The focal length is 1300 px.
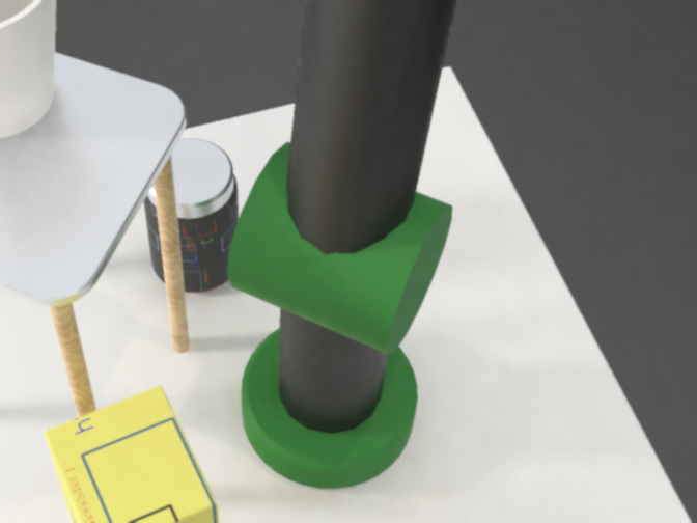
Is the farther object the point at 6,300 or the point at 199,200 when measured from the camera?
the point at 6,300

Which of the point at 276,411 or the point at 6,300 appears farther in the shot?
the point at 6,300

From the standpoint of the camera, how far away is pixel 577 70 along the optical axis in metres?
2.138

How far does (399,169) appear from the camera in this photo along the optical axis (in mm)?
637

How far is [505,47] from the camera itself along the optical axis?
215.9cm

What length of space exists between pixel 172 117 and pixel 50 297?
0.125 metres

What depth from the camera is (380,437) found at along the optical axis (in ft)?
2.729

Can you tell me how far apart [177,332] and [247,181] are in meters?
0.159

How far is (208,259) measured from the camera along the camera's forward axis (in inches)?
35.08

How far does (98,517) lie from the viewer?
2.043 ft

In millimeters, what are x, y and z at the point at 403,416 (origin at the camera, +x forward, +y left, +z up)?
(841, -36, -100)

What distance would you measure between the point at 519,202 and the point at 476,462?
0.723ft

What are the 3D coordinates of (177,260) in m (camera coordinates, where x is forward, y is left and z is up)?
(0.809, 0.106, 0.000)

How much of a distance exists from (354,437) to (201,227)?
17.0 cm

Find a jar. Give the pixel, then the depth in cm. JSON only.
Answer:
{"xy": [198, 214], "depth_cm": 84.9}

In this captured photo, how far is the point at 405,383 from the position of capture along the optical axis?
85.5cm

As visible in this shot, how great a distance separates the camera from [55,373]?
88.5cm

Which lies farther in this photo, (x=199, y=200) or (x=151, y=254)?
(x=151, y=254)
